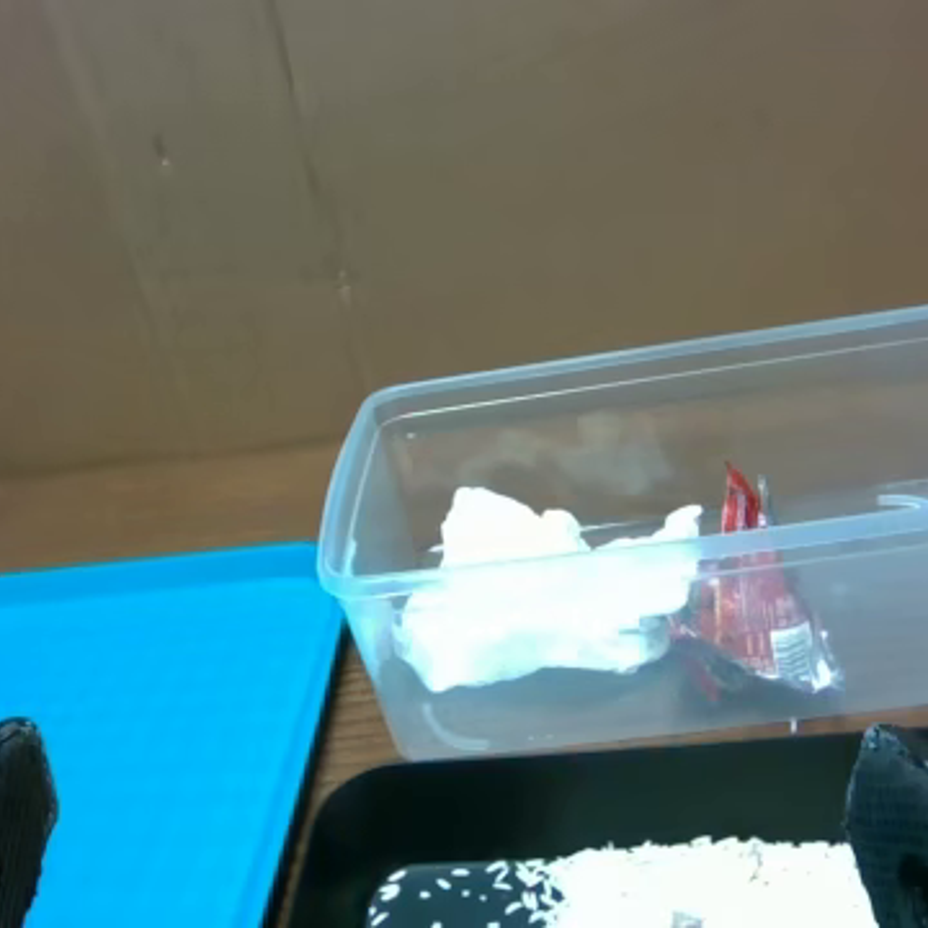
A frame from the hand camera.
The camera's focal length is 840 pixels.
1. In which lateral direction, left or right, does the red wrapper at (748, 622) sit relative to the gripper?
right
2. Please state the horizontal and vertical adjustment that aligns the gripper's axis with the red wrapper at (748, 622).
4.1 inches to the right, 4.0 inches down
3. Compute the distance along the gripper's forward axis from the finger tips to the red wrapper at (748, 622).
about 6.8 inches
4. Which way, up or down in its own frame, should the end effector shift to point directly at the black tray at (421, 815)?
down
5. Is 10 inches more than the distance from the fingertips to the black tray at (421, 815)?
yes
